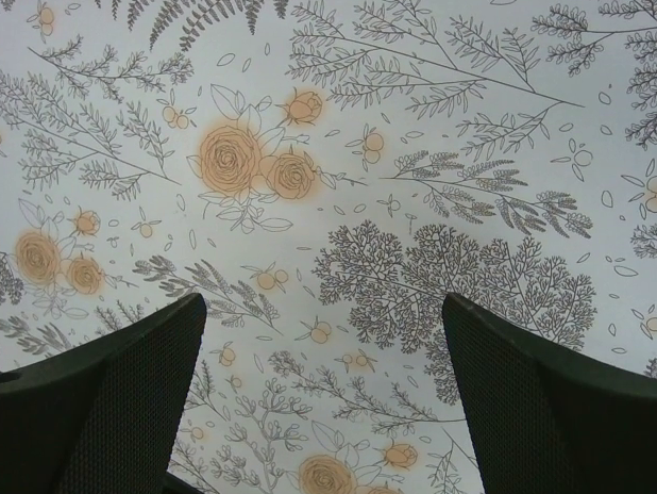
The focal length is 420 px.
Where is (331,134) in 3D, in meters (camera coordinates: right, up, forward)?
(0.001, 0.063, 0.237)

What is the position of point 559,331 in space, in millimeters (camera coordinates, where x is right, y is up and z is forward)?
(127, -46, 227)

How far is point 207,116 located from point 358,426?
8.47 inches

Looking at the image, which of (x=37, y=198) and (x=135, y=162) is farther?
(x=37, y=198)

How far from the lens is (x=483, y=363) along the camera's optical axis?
0.11 metres

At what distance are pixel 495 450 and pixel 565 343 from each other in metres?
0.15

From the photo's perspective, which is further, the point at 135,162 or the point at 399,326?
the point at 135,162

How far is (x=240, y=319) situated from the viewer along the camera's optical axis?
272 millimetres

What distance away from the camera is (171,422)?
117mm

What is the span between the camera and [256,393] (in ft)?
0.92

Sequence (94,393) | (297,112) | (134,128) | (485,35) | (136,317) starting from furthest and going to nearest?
(136,317)
(134,128)
(297,112)
(485,35)
(94,393)

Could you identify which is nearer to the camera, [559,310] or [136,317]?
[559,310]

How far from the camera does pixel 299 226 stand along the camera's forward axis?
25.1cm

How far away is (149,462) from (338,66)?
0.671 feet

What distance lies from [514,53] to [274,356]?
8.67 inches

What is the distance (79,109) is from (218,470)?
267 millimetres

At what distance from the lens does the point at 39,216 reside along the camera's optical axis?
0.29m

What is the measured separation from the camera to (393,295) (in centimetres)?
24.5

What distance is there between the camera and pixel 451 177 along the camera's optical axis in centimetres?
22.6

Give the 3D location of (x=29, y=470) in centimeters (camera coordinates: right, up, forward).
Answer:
(-4.6, -3.5, 6.4)

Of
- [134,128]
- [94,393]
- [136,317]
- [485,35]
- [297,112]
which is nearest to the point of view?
[94,393]

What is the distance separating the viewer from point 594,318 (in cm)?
22.2

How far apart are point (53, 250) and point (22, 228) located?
0.03 metres
